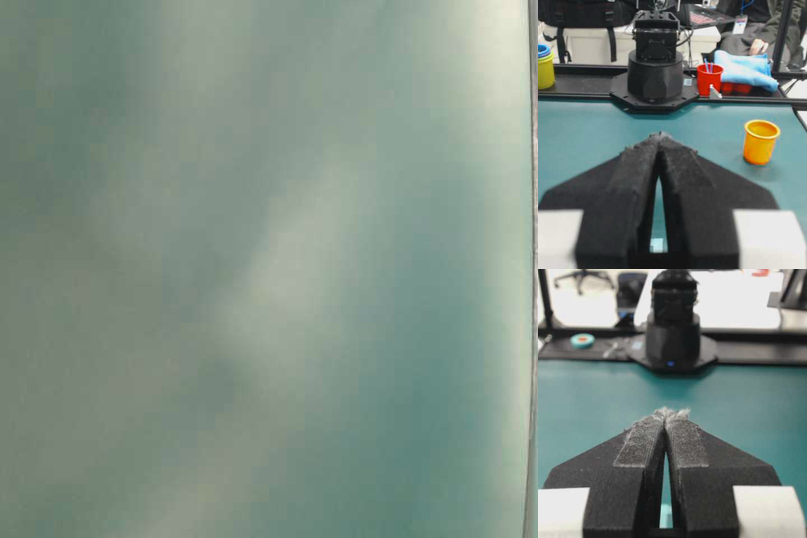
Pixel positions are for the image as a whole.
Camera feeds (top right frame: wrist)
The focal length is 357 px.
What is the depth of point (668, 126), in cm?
73.0
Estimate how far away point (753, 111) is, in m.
0.794
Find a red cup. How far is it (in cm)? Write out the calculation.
Location: (710, 79)
Edge pixels: (697, 80), (720, 80)
Apparent span = 720 - 697 = 23 px
Actual span ≈ 5.4 cm
Depth = focal length · actual span / apparent span = 357 · 5.4 / 23 = 83.8 cm
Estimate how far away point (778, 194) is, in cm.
56.2
